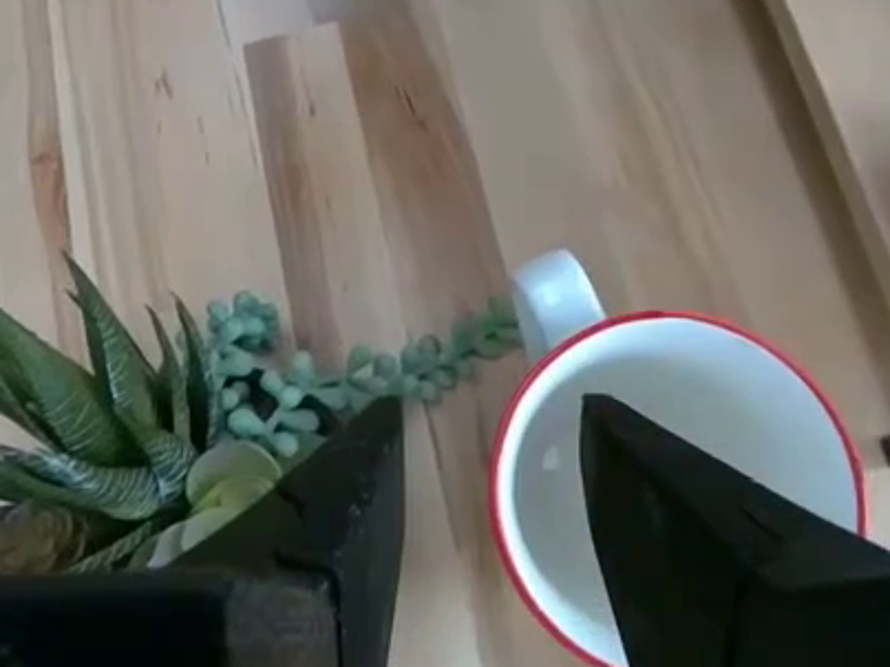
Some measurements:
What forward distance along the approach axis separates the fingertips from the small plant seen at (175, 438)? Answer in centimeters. 7cm
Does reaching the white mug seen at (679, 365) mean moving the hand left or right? right
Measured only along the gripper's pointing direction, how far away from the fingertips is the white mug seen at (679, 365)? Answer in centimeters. 7cm
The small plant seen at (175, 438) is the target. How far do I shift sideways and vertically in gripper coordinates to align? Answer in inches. 3in to the left / 2in down
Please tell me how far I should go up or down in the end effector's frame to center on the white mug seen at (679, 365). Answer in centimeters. 2cm down
